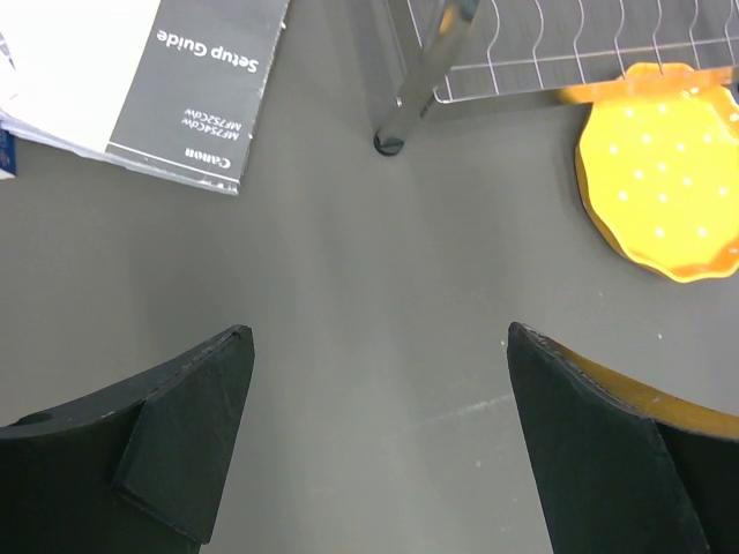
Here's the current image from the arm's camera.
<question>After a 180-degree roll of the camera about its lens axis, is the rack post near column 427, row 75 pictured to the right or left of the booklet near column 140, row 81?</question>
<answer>left</answer>
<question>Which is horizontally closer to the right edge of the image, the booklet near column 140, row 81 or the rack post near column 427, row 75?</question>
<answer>the rack post</answer>
